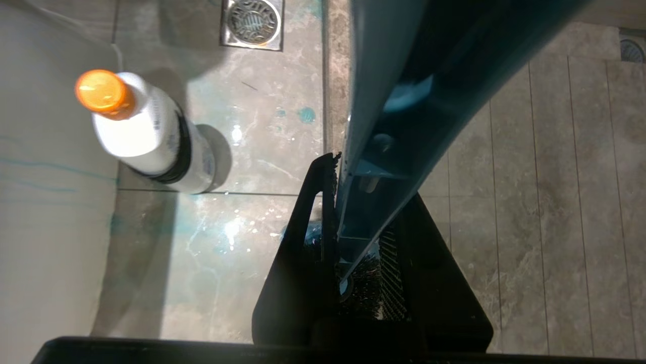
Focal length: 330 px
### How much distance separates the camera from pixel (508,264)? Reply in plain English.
It's 527 mm away.

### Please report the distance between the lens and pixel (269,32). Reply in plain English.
Around 533 mm.

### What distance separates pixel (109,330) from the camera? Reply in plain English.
Close to 424 mm.

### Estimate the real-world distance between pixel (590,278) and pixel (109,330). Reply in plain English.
Around 748 mm.

